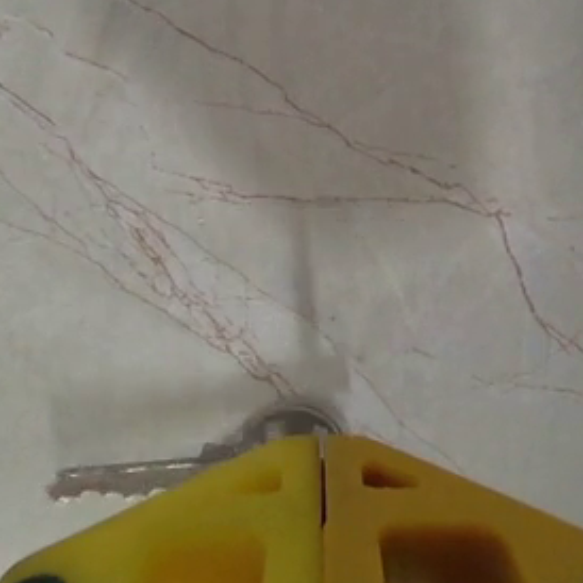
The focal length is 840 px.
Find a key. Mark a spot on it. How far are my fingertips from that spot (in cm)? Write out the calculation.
Where the fingertips would meet: at (322, 486), depth ≈ 9.3 cm
Key: at (141, 477), depth ≈ 11.3 cm
Ahead = object depth − fingertip depth = 11.3 − 9.3 = 2.0 cm
Right of the fingertips ≈ -2.4 cm
Down from the fingertips ≈ 0.6 cm
Straight-line distance = √(ahead² + right² + down²) = √(2.0² + (-2.4)² + 0.6²) = 3.2 cm
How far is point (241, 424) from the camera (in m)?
0.111
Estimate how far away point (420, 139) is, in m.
0.114
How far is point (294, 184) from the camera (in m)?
0.117
